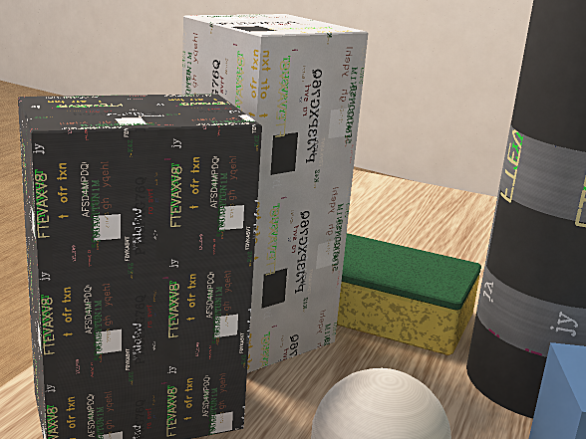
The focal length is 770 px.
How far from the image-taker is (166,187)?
13.28 inches

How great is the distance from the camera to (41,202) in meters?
0.318

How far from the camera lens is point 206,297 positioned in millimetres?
365

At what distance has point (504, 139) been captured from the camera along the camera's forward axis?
273.7 centimetres

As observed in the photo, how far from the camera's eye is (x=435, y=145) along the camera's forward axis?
288.3 cm

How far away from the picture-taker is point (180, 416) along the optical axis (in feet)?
1.261

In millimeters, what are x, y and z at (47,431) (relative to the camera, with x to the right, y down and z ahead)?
(-115, 99, 358)

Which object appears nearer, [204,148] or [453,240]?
[204,148]

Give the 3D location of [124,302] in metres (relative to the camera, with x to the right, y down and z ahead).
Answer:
(-0.077, 0.038, 0.349)

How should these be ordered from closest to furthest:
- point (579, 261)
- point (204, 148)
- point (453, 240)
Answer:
point (204, 148) < point (579, 261) < point (453, 240)

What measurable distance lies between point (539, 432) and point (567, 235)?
0.102m

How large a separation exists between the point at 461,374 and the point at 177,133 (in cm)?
24.5

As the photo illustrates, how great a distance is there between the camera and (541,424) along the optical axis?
0.392 m

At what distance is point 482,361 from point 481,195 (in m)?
0.378

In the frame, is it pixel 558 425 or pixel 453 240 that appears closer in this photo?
pixel 558 425

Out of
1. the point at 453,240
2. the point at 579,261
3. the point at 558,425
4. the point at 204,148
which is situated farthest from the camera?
the point at 453,240

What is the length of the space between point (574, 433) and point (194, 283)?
18.4 cm

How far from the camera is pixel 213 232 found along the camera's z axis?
1.163ft

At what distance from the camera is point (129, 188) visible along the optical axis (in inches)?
13.02

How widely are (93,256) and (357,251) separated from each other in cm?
24.2

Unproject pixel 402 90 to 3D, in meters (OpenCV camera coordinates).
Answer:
(0.408, -0.485, 2.892)

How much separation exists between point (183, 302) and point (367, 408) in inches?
3.88

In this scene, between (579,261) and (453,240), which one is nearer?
(579,261)
